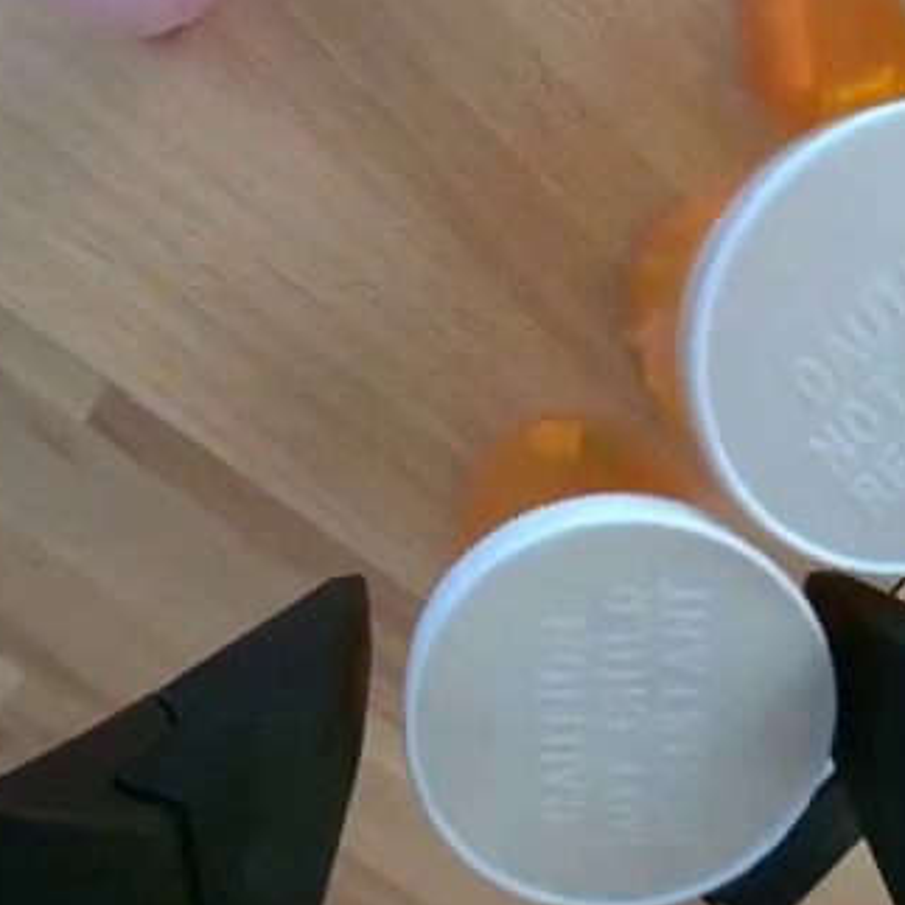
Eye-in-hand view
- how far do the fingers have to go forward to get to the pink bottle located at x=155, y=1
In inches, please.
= 2.2
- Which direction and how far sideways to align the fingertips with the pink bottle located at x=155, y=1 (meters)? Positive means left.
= +0.065
